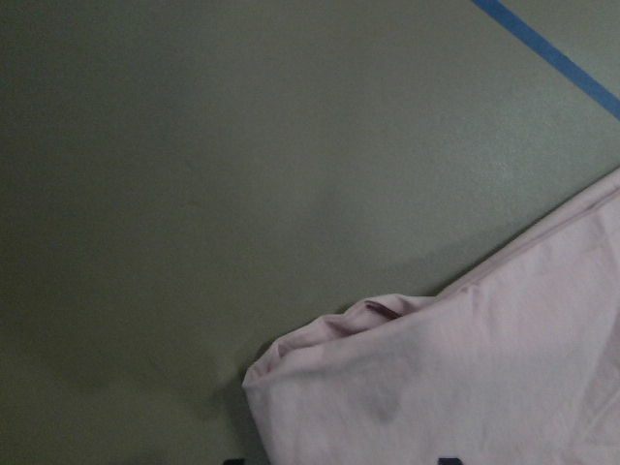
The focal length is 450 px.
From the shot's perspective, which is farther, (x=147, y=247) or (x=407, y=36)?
(x=407, y=36)

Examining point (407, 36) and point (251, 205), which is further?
point (407, 36)

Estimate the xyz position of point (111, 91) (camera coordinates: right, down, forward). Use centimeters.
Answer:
(-8.2, -6.0, 18.6)

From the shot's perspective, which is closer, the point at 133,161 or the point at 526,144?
the point at 133,161

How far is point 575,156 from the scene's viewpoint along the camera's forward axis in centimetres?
22.7

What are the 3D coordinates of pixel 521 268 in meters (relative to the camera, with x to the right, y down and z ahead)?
(0.100, 0.016, 0.213)

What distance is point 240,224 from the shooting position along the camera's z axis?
0.19 meters

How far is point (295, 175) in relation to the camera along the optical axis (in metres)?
0.20

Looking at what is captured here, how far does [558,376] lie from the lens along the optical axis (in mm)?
211

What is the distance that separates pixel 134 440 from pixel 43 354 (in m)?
0.05

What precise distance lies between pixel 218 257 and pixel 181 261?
0.58 inches

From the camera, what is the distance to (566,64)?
0.761ft

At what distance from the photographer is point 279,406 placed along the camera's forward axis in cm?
18.5

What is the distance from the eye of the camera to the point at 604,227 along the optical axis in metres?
0.22

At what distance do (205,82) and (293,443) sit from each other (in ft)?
0.51

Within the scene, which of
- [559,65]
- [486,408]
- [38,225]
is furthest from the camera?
[559,65]

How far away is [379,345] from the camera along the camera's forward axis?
195 millimetres

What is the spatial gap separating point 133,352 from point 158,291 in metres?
0.03

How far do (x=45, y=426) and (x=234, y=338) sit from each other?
77 mm

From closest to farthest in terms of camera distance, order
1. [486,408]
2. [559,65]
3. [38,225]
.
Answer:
[38,225] → [486,408] → [559,65]

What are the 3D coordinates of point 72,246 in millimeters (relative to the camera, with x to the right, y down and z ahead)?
(-94, 4, 177)

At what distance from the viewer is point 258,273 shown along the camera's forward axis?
0.625 ft

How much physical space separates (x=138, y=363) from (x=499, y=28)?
0.23 meters
